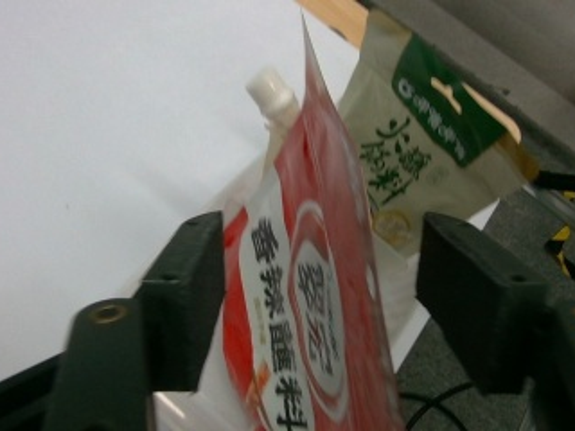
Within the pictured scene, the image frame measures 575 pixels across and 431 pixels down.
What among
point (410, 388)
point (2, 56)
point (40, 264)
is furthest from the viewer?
point (410, 388)

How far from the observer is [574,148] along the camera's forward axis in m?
1.32

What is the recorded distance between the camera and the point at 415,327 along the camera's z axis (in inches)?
12.43

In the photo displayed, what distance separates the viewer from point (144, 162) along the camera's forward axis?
0.33m

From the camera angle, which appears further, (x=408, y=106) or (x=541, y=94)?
(x=541, y=94)

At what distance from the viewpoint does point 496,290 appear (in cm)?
7.1

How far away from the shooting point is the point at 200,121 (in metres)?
0.36

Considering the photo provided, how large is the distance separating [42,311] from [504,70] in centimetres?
159.5

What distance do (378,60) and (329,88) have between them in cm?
16.1

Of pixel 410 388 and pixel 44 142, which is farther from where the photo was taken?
pixel 410 388

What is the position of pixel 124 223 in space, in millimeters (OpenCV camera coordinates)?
(-127, 6, 306)

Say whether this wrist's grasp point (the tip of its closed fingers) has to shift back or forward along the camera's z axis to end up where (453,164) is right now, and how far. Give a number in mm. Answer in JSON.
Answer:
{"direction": "forward", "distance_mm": 131}

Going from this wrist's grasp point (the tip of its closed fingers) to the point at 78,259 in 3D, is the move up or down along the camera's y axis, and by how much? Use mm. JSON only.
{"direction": "down", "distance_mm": 26}

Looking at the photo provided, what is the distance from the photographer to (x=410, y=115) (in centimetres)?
24.9

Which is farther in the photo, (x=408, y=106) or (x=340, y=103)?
(x=340, y=103)

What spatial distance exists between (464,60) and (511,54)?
0.708 feet

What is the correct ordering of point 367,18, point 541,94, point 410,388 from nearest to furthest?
point 367,18 → point 410,388 → point 541,94

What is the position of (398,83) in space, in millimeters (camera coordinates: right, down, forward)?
(70, -83, 245)

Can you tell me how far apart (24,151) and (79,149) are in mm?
41

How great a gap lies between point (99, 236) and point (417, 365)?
91.7cm

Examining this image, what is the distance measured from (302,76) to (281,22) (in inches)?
2.97

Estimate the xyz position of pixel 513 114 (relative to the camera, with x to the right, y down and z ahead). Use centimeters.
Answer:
(77.4, -34.9, 133.0)

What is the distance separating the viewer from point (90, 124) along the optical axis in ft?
1.09

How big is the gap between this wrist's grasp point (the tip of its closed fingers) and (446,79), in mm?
145

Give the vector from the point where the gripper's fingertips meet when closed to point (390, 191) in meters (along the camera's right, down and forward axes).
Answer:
(0.066, -0.024, 0.170)

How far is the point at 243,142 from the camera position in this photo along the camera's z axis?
356 mm

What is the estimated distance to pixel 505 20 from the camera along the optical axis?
4.969 ft
